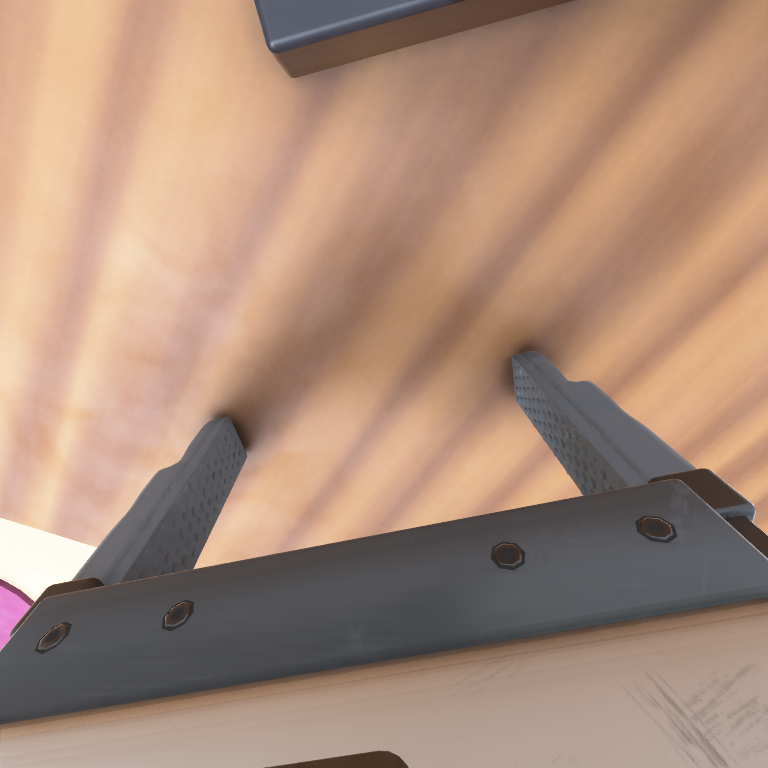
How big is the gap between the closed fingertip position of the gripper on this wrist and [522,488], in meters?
0.082

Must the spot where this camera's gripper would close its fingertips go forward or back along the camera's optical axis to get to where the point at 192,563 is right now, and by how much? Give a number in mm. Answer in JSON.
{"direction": "back", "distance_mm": 41}

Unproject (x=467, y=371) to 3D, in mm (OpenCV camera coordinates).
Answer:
(32, -5, 148)

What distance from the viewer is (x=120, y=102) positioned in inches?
4.18

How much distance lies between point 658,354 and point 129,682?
177 mm

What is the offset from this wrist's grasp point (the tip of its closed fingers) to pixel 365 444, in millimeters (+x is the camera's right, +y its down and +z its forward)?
(-3, 16, 10)

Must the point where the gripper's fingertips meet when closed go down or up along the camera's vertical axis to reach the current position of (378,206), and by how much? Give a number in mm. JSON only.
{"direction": "up", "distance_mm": 65}

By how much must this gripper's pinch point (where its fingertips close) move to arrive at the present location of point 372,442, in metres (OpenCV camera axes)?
(0.000, 0.015, 0.010)

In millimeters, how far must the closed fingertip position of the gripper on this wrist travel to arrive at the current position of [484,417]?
46

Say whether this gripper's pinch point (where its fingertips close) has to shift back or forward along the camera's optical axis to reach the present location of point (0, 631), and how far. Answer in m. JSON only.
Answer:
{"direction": "forward", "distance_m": 1.268}

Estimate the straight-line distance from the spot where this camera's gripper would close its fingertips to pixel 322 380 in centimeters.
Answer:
2.2

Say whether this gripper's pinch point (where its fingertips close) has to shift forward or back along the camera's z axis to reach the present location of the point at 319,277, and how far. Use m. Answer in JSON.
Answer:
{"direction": "back", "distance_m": 0.022}

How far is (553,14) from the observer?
0.331ft

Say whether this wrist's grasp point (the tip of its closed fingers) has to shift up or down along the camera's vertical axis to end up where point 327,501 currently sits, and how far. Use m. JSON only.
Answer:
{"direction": "down", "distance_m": 0.044}

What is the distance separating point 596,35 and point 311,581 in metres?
0.147

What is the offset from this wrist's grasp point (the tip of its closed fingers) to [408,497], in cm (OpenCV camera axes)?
(1.6, 4.3, 2.5)

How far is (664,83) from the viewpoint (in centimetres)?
10.9

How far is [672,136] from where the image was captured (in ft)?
0.377

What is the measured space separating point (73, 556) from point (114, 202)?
162.4 centimetres

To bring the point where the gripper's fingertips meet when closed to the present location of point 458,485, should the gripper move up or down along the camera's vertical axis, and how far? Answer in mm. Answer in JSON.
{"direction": "down", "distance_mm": 36}
